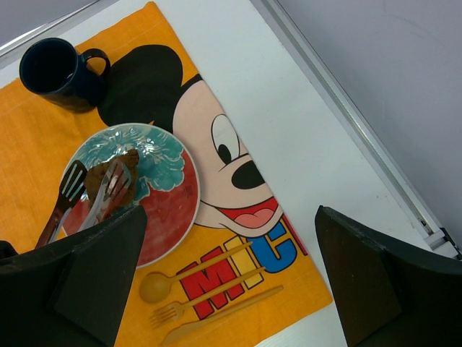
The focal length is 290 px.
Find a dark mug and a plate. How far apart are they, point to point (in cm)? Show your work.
Dark mug: pixel (55, 71), depth ≈ 45.8 cm
Plate: pixel (167, 183), depth ≈ 43.1 cm
Offset across the image ≈ 26.2 cm
Depth offset = 45.8 − 43.1 = 2.7 cm
Straight-line distance = √(offset across the image² + depth offset²) = √(26.2² + 2.7²) = 26.3 cm
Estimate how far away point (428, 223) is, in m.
0.419
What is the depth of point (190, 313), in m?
0.402
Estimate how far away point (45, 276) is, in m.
0.072
